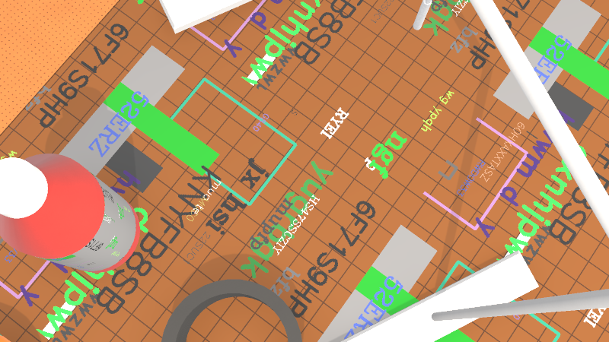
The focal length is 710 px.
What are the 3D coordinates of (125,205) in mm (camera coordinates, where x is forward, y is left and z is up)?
(504, 127, -24)

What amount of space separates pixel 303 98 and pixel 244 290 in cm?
16.6

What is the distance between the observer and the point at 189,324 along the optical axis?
512 millimetres

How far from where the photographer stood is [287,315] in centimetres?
48.0

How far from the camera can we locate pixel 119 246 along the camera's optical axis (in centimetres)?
49.3

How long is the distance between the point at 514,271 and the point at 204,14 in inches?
12.28

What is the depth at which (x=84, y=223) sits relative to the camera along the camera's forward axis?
0.413 metres

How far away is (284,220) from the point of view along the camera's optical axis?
1.781 feet

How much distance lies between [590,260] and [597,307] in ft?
1.065

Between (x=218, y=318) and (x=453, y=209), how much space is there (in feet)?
0.644

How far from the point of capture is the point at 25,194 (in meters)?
0.368

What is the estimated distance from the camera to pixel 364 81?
1.866ft

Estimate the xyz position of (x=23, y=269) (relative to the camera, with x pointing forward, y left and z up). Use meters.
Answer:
(0.531, 0.209, -0.073)

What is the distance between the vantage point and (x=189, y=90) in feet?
1.852

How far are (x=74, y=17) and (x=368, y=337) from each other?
3.711ft

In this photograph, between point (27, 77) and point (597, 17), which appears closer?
point (597, 17)

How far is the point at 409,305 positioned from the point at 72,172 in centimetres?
25.9

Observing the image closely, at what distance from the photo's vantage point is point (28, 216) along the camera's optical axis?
15.16 inches

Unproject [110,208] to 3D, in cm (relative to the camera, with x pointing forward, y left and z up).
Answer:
(45.0, 12.3, -2.4)
